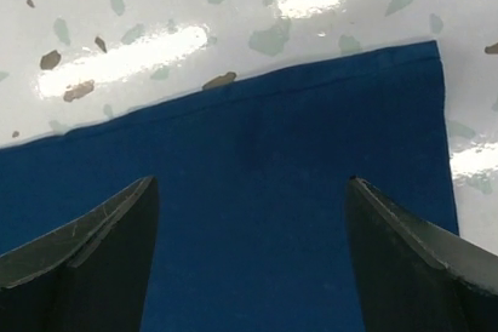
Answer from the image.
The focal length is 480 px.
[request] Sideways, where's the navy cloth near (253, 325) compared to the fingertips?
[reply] 0.1 centimeters to the right.
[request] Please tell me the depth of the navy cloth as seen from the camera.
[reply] ~25.6 centimeters.
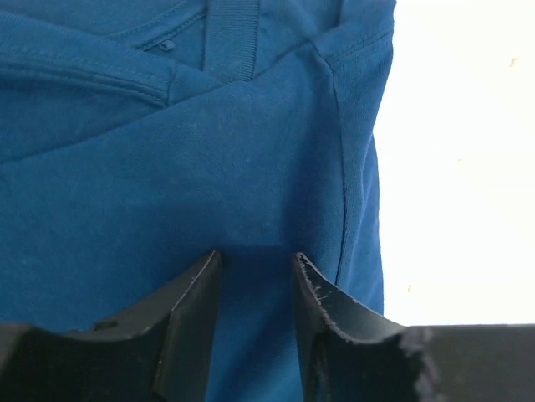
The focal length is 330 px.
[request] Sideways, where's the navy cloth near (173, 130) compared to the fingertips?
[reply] 3.2 centimeters to the left.
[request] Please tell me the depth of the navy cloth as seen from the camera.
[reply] ~13.0 centimeters.
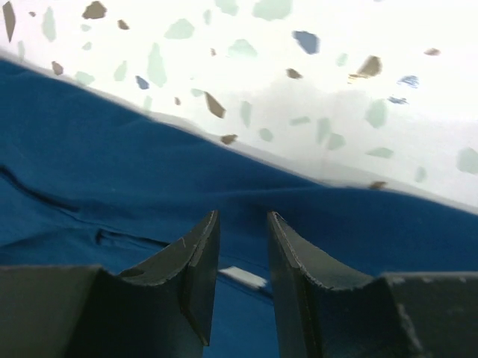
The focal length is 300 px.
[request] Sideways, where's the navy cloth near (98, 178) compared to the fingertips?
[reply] 9.5 centimeters to the left.
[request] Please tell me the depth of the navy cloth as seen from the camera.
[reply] ~19.2 centimeters.
